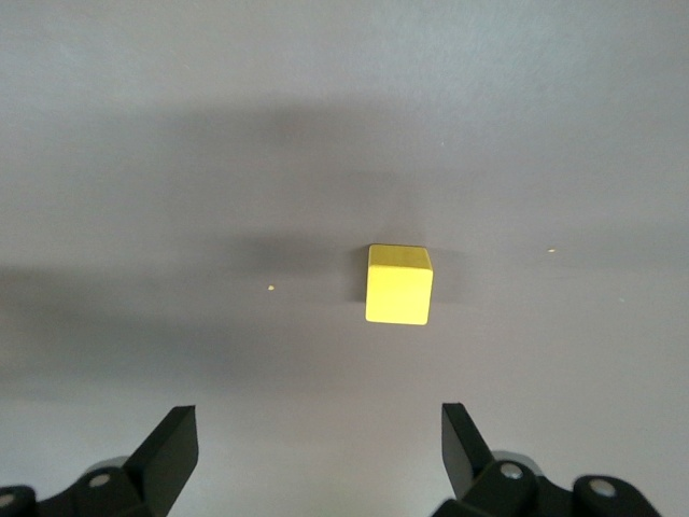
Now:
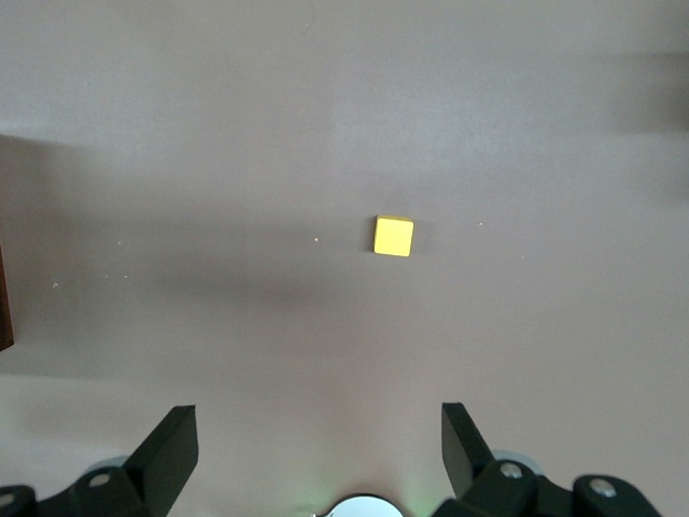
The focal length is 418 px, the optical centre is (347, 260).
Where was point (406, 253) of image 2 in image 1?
[422, 320]
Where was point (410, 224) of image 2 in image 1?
[427, 272]
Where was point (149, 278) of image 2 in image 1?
[34, 347]
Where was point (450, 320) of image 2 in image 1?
[495, 393]
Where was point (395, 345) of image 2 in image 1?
[410, 426]
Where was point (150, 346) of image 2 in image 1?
[61, 431]
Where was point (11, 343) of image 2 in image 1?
out of view
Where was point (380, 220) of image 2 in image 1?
[374, 266]
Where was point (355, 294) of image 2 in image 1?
[343, 361]
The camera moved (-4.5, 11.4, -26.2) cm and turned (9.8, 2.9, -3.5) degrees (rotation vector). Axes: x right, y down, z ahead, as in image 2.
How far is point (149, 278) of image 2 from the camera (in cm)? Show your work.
Same point in image 1: (34, 347)
Lens distortion: small
Without the rotation = (34, 347) rotated by (-9.8, -2.9, 3.5) degrees = (-25, 408)
Shift in x = -25 - 149 = -174 px
Pixels from centre = -25 - 347 = -372 px
Depth = (focal length * move right - pixels from centre * move ahead) / shift = (418 * (-4.5) - (-372) * (-26.2)) / (-174) = (-1881 - 9746.4) / (-174) = -11627.4 / (-174) = 66.8 cm
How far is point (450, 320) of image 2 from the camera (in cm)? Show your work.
Same point in image 1: (495, 393)
Lens distortion: small
Without the rotation = (495, 393) rotated by (-9.8, -2.9, 3.5) degrees = (471, 483)
Shift in y = 483 - 320 = 163 px
Pixels from centre = 483 - 260 = 223 px
Depth = (focal length * move down - pixels from centre * move ahead) / shift = (418 * 11.4 - 223 * (-26.2)) / 163 = (4765.2 - (-5842.6)) / 163 = 10607.8 / 163 = 65.1 cm
